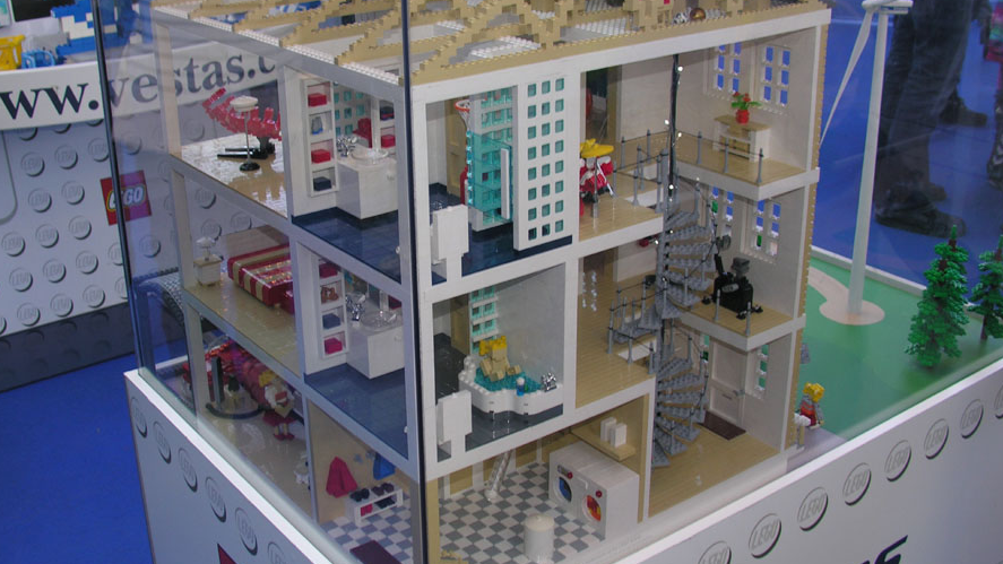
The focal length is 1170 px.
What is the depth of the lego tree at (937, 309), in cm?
160.0
